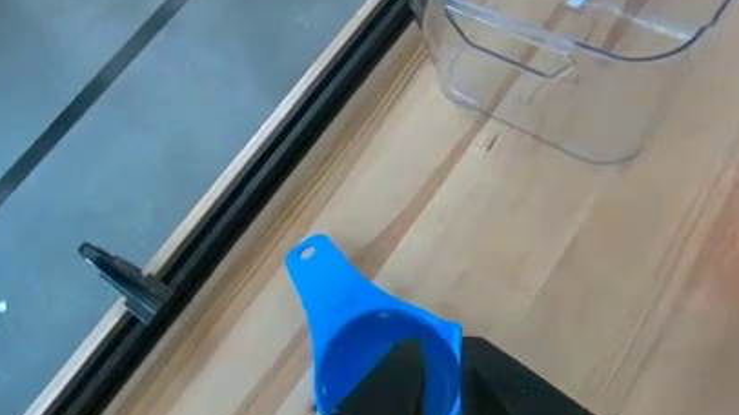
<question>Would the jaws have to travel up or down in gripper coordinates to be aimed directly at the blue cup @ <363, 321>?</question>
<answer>Shift down.</answer>
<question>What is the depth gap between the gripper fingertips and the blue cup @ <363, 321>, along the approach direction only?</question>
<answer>About 0.181 m along the axis.</answer>
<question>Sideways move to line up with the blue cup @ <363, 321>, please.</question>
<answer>Best guess: 0.026 m left.</answer>
